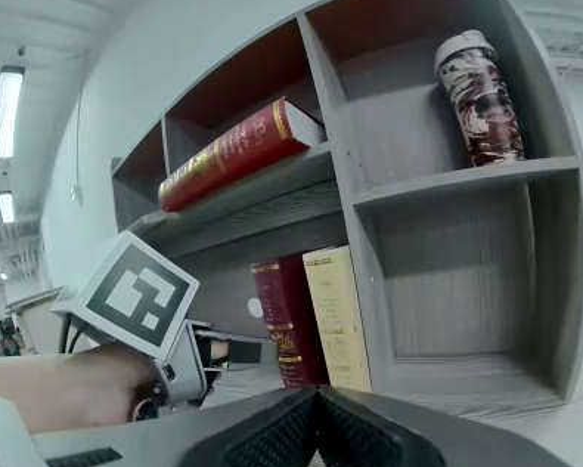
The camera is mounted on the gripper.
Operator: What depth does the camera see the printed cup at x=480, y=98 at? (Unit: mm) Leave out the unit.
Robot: 192
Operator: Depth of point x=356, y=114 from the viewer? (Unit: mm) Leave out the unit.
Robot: 347
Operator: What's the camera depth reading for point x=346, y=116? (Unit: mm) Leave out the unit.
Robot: 296
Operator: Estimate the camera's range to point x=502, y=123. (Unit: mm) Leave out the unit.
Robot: 181
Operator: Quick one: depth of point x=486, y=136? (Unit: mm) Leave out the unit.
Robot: 196
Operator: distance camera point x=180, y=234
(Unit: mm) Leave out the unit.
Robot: 558
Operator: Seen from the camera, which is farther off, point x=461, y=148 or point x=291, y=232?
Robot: point x=291, y=232
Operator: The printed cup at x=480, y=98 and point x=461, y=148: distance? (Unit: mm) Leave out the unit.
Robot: 93
